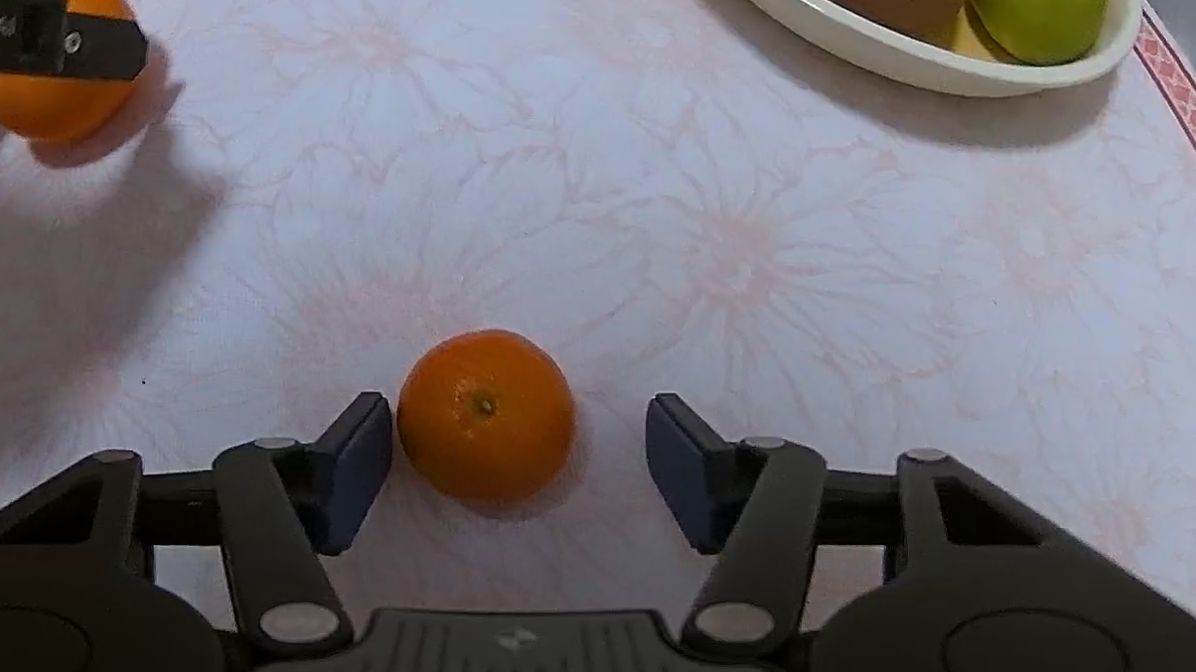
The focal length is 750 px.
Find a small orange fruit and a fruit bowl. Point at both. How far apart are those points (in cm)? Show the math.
Small orange fruit: at (484, 409), depth ≈ 14.2 cm
Fruit bowl: at (970, 68), depth ≈ 17.0 cm
Gap in the image plane ≈ 15.1 cm
Depth gap = 17.0 − 14.2 = 2.8 cm
Straight-line distance = √(gap in the image plane² + depth gap²) = √(15.1² + 2.8²) = 15.4 cm
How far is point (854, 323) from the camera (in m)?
0.17
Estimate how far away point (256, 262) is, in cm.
19.1
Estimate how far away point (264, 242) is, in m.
0.19
